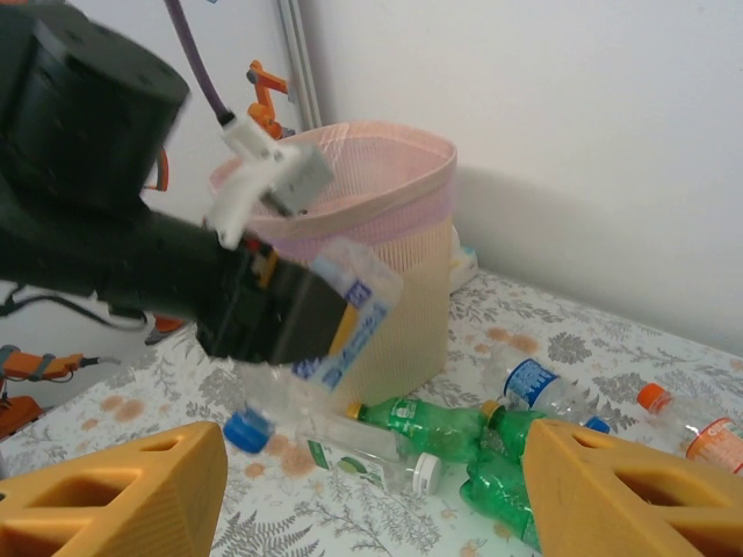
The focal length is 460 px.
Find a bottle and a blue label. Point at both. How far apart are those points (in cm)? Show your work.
Bottle: at (380, 457), depth ≈ 48.3 cm
Blue label: at (529, 377), depth ≈ 53.0 cm
Gap in the image plane ≈ 19.0 cm
Depth gap = 53.0 - 48.3 = 4.7 cm
Distance = √(gap in the image plane² + depth gap²) = √(19.0² + 4.7²) = 19.6 cm
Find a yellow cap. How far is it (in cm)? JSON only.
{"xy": [354, 409], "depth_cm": 54.7}
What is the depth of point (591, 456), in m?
0.074
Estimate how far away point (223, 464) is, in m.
0.095
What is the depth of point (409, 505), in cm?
48.3
